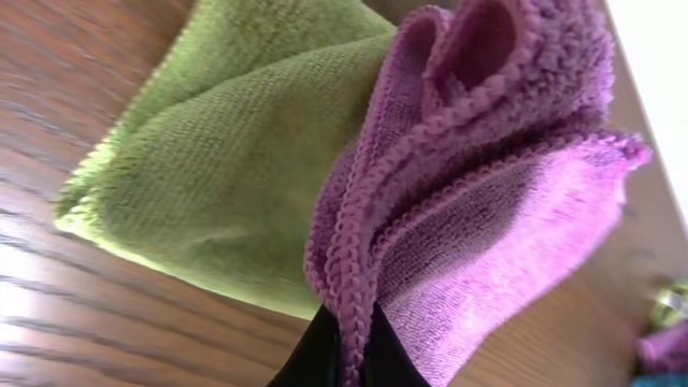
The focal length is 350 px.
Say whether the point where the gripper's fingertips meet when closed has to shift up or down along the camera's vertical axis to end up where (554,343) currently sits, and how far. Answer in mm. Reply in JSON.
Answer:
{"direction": "down", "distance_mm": 114}

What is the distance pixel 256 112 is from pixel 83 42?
5.5cm

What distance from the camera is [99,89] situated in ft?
0.36

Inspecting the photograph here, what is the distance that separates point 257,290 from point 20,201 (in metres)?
0.08

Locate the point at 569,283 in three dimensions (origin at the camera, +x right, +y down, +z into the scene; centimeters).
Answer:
(21.0, 8.4, 32.7)

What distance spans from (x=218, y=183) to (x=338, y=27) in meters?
0.08

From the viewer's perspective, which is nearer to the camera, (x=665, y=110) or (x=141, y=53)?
(x=141, y=53)

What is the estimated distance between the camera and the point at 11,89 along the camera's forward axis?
10.1 cm

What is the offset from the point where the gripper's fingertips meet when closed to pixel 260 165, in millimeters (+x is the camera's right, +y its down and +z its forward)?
(-31, -45, 36)

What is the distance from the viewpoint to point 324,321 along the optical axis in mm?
77

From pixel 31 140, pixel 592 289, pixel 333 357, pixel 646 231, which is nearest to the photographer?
pixel 333 357

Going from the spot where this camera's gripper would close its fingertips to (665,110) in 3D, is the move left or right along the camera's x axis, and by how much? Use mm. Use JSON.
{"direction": "right", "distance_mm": 300}

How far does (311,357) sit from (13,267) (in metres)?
0.11

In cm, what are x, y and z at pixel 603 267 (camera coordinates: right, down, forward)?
(26.8, 7.5, 36.0)

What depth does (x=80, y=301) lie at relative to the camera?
4.86 inches

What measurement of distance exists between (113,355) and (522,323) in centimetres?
29.6

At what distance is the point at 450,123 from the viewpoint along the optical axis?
0.08 metres

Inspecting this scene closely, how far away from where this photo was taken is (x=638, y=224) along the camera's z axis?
38.1cm

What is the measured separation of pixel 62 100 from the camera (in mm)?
107

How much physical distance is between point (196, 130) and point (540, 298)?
0.31 meters

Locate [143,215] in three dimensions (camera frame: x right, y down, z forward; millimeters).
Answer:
(-68, 7, 116)

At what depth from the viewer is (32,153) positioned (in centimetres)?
10.7

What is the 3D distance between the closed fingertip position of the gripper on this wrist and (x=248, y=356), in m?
0.09

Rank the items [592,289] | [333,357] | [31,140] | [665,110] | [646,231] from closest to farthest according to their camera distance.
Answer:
[333,357], [31,140], [665,110], [592,289], [646,231]

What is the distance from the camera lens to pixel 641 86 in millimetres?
306

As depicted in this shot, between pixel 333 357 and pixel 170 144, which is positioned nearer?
pixel 333 357

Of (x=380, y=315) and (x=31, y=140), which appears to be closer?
(x=380, y=315)
